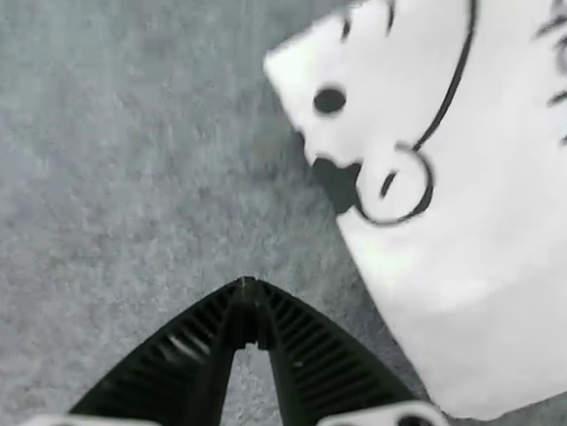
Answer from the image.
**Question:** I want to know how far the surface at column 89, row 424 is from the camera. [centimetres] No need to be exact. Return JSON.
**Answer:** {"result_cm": 7}

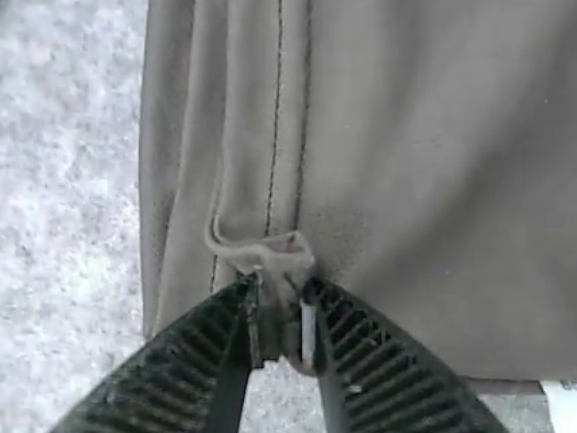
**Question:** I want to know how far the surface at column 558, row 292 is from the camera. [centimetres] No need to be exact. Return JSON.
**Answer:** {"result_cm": 15}

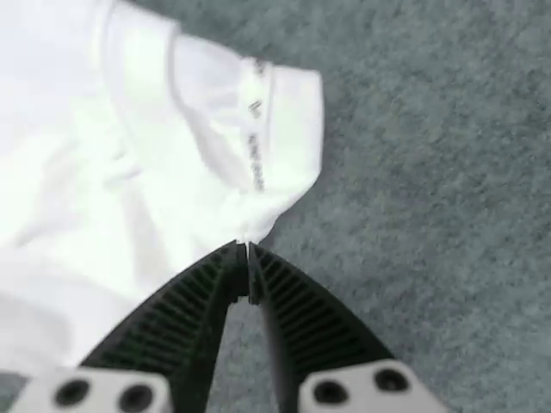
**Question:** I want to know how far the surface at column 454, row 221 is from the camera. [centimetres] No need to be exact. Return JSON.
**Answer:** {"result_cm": 18}

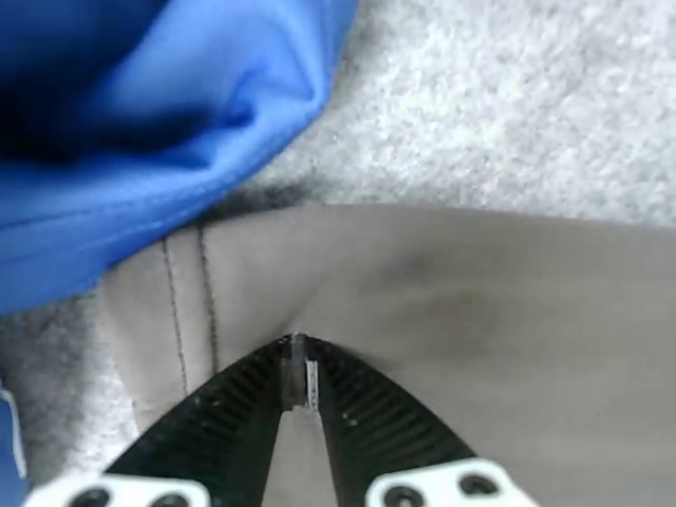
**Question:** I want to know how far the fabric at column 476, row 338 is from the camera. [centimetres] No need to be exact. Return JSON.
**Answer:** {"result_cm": 14}

